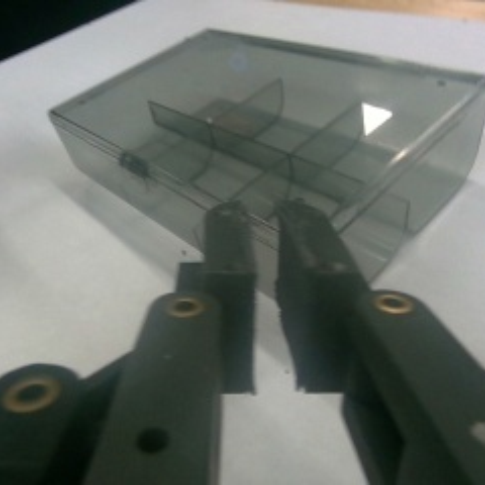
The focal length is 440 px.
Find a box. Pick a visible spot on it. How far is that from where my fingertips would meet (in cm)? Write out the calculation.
Where the fingertips would meet: at (264, 267), depth ≈ 11.2 cm
Box: at (255, 120), depth ≈ 27.0 cm
Forward = object depth - fingertip depth = 27.0 - 11.2 = 15.8 cm
Right of the fingertips ≈ 0.7 cm
Down from the fingertips ≈ -8.1 cm
Straight-line distance = √(forward² + right² + down²) = √(15.8² + 0.7² + (-8.1)²) = 17.8 cm
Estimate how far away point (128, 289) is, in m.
0.20
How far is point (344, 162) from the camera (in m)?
0.23
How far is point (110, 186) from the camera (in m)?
0.24
